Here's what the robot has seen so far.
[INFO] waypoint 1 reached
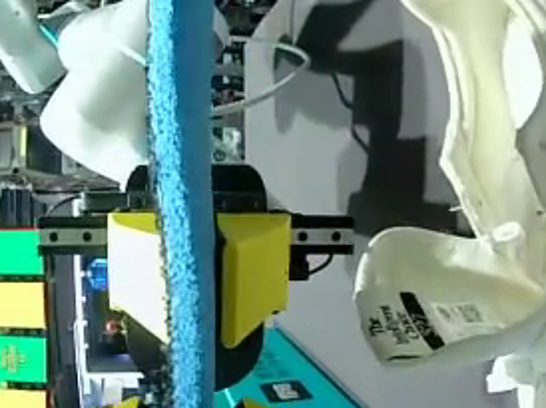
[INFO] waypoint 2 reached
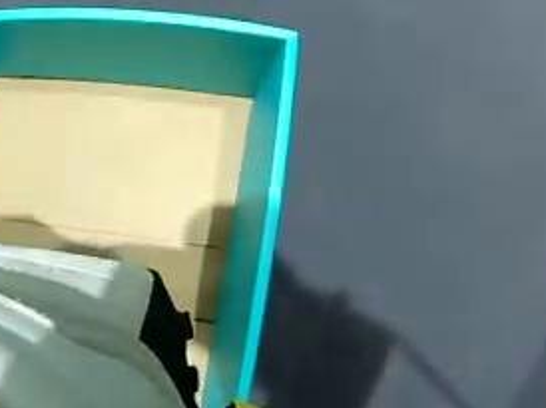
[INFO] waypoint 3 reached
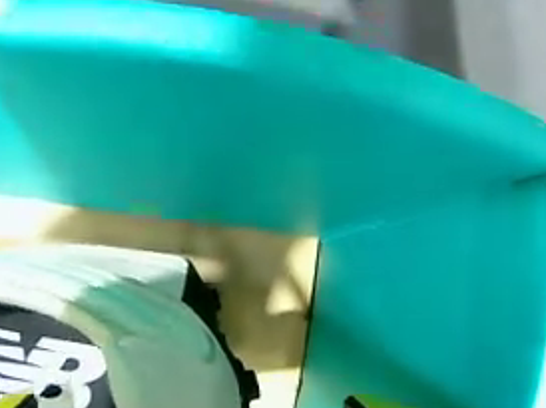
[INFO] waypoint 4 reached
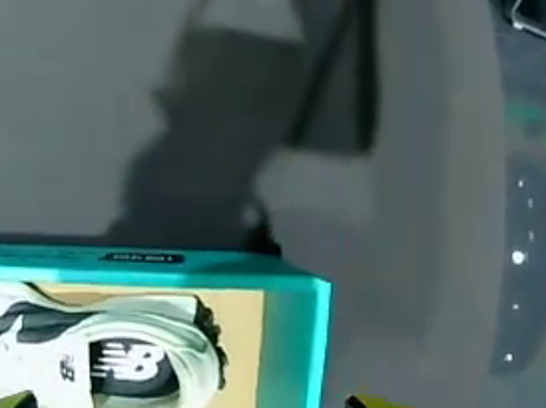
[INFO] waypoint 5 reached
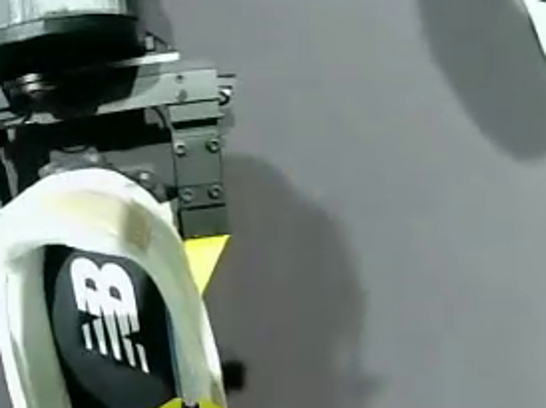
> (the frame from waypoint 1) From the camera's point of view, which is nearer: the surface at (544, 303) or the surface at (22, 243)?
surface at (544, 303)
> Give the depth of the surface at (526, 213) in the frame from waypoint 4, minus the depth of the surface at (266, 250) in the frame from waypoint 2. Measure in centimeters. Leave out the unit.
108.1
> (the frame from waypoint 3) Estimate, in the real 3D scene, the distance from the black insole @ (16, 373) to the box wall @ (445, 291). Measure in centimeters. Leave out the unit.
14.0
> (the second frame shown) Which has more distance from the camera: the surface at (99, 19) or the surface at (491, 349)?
surface at (491, 349)
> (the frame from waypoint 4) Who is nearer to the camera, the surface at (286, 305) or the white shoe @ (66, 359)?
white shoe @ (66, 359)
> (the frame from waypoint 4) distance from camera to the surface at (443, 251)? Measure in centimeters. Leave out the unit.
41.6
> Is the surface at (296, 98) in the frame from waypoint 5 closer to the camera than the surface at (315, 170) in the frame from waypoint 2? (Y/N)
Y
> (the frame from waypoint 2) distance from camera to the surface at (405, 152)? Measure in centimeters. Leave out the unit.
42.9
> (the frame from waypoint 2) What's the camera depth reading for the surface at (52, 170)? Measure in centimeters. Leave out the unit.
35.6
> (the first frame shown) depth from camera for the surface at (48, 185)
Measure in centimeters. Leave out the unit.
248.4
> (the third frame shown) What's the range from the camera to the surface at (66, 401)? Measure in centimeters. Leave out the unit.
11.9
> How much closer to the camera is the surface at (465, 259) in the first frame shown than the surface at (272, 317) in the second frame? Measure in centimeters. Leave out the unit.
22.4
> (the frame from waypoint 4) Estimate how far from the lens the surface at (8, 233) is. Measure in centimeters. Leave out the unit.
31.9
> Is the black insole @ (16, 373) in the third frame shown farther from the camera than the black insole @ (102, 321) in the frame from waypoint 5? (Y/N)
N
